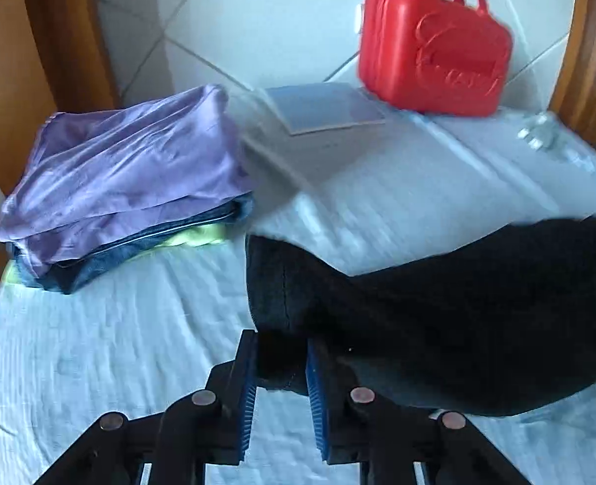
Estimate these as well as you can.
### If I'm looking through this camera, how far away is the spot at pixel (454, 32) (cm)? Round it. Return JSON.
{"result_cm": 36}

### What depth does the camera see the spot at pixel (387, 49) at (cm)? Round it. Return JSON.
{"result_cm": 41}

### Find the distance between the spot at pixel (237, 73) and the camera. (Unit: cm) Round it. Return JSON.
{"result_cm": 68}

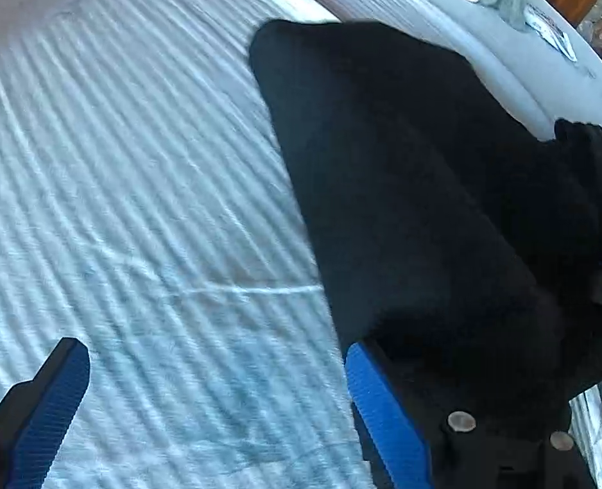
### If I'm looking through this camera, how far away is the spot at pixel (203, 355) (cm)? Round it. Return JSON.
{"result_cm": 15}

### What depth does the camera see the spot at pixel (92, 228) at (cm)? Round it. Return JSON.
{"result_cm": 16}

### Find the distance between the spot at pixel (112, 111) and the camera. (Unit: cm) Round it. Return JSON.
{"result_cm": 18}

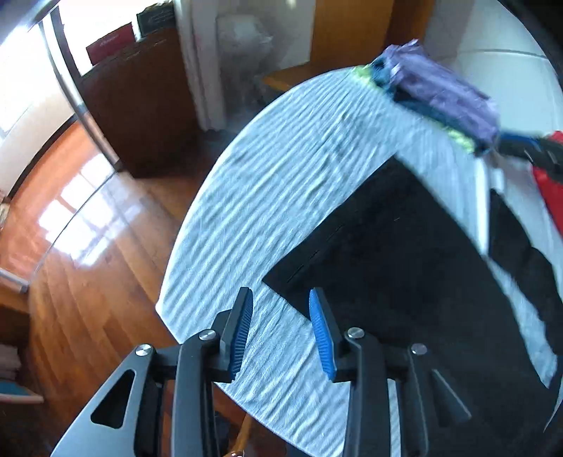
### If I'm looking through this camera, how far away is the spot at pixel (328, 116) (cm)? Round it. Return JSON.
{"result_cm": 25}

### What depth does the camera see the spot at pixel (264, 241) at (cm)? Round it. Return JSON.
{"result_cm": 19}

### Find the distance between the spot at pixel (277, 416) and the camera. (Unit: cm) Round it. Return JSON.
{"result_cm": 13}

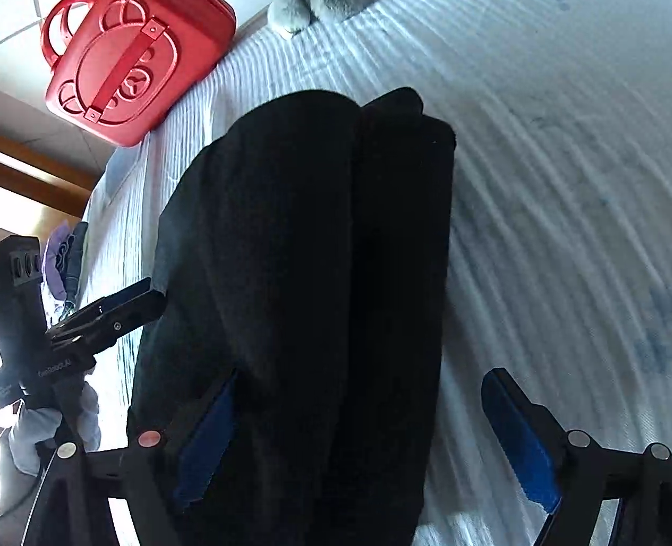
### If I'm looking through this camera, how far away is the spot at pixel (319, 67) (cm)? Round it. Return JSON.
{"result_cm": 24}

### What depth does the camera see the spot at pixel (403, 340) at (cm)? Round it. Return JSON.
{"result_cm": 12}

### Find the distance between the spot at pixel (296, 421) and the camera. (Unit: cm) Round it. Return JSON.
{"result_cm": 10}

